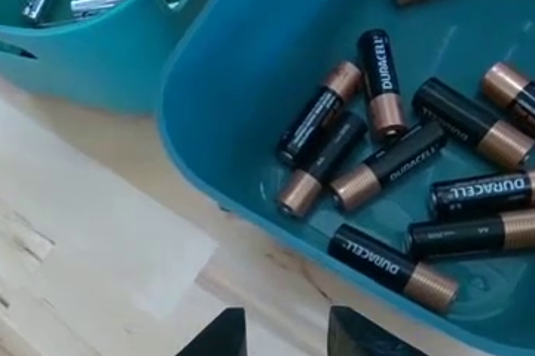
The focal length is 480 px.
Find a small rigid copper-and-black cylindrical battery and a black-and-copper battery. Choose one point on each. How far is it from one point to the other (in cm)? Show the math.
Small rigid copper-and-black cylindrical battery: at (339, 89), depth ≈ 20.4 cm
Black-and-copper battery: at (467, 120), depth ≈ 18.8 cm
Offset across the image ≈ 5.0 cm
Depth offset = 20.4 - 18.8 = 1.6 cm
Distance = √(offset across the image² + depth offset²) = √(5.0² + 1.6²) = 5.2 cm
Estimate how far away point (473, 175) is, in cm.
19.2
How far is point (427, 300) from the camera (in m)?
0.173
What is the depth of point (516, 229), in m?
0.172
